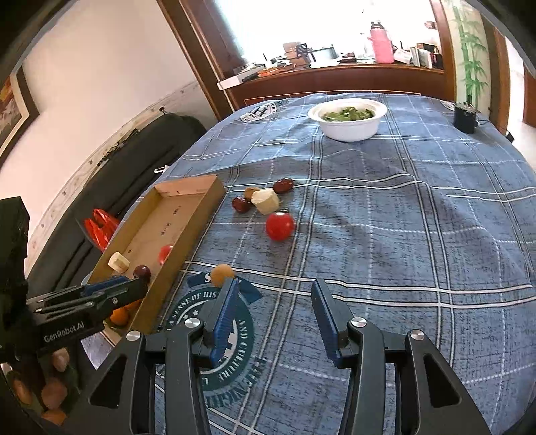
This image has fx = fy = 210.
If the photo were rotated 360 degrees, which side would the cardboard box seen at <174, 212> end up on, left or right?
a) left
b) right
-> a
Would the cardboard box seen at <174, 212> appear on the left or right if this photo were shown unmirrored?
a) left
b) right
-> a
